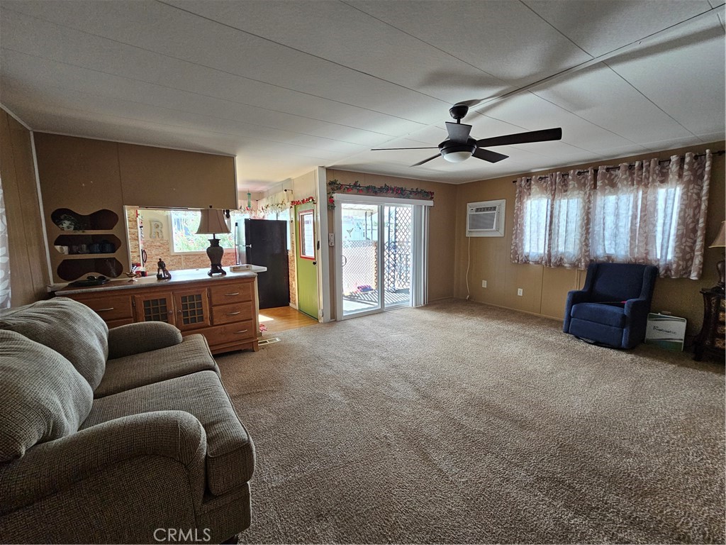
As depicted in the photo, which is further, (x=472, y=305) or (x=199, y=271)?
(x=472, y=305)

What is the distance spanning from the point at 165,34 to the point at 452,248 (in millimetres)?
5143

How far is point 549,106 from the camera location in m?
2.20

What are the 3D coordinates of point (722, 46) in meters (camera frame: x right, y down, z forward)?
(1.76, -1.10, 1.48)

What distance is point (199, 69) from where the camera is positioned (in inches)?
65.4

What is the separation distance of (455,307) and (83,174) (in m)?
4.95

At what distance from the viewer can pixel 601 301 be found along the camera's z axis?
3.58m

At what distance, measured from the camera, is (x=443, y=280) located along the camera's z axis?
571cm

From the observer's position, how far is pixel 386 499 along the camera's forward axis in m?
1.43

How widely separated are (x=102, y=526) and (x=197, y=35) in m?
1.90

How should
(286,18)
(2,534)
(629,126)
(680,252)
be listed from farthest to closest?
1. (680,252)
2. (629,126)
3. (286,18)
4. (2,534)

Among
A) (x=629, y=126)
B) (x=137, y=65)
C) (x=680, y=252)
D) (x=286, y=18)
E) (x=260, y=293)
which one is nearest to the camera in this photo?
(x=286, y=18)

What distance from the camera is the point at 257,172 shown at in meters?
4.45

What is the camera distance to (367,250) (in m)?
4.84

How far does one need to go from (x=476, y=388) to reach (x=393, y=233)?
10.1 ft

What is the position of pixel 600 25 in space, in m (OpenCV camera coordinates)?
(1.04, -1.08, 1.33)

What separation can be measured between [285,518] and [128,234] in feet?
9.64

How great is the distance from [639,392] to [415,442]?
190 centimetres

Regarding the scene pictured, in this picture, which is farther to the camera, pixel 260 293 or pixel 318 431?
pixel 260 293

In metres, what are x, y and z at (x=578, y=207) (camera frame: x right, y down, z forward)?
(2.80, -0.84, 3.95)

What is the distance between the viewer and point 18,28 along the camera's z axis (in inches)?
50.9

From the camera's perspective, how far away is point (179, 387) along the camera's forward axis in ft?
4.99

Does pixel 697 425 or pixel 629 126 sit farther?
pixel 629 126
